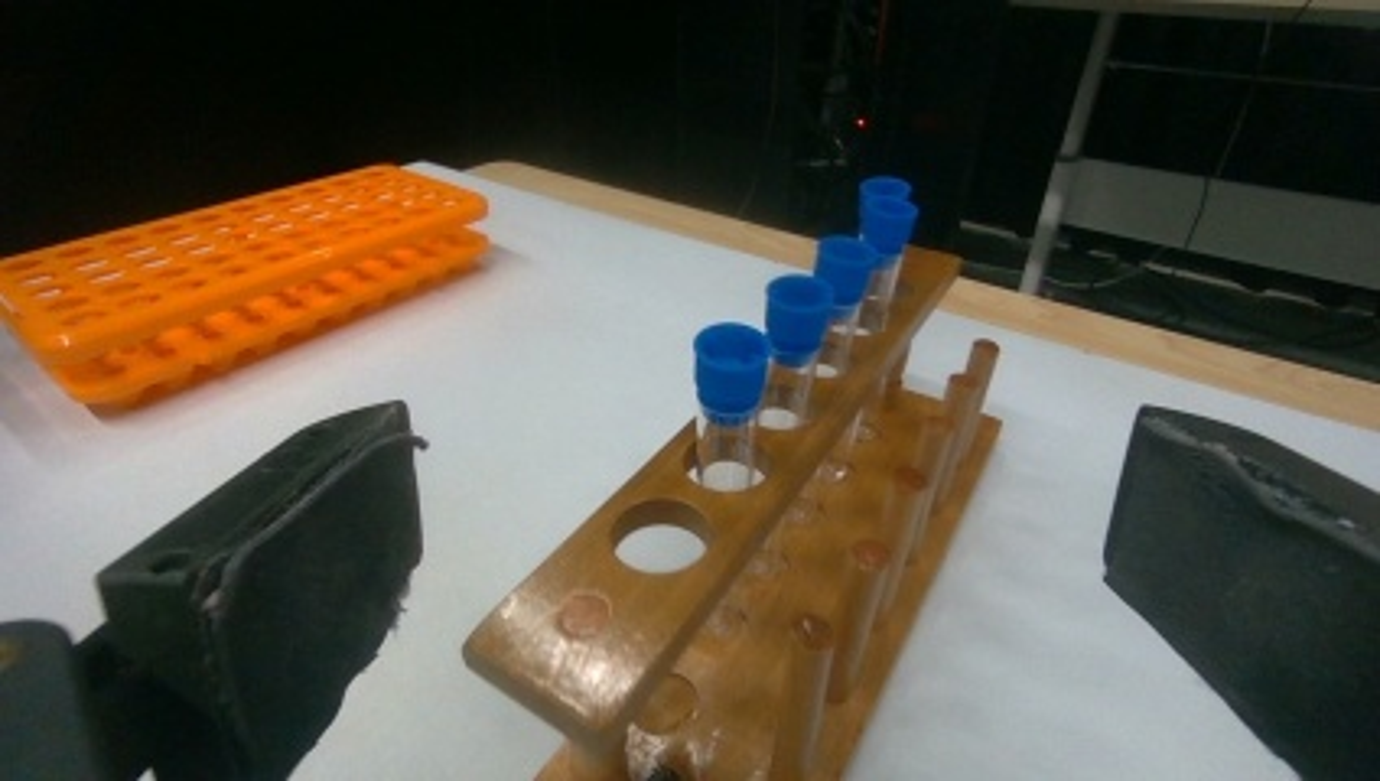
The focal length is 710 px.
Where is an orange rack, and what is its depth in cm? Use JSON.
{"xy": [144, 304], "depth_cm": 33.8}
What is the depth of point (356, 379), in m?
0.369
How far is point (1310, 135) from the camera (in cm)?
147.4
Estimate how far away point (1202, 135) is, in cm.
154.9
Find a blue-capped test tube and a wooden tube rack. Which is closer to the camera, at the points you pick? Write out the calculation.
Blue-capped test tube: at (730, 343), depth: about 15.8 cm
Wooden tube rack: at (701, 671), depth: about 21.1 cm
Comparison: 15.8 < 21.1
Answer: blue-capped test tube
